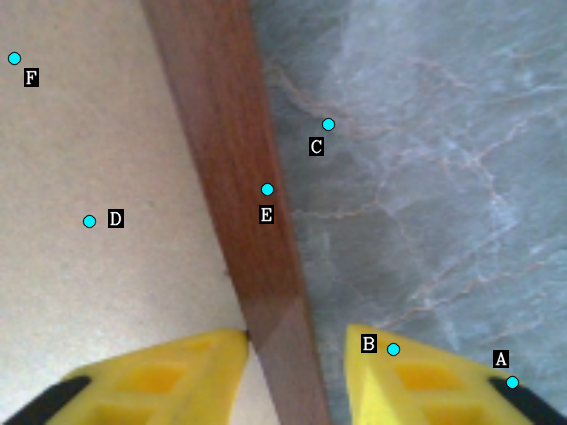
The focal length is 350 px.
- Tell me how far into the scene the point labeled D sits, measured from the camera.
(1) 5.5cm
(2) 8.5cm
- 2
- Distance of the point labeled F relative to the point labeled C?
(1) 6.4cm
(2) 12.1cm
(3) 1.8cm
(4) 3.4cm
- 1
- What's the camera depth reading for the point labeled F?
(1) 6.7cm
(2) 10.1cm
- 1
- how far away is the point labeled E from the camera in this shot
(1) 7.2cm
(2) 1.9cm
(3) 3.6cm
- 1
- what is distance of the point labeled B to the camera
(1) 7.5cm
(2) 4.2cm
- 1
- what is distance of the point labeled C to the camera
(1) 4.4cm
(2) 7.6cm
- 2
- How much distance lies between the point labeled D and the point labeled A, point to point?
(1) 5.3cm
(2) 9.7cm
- 2
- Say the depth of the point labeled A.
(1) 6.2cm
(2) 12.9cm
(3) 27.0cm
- 1
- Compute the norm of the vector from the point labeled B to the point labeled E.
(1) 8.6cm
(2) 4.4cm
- 2
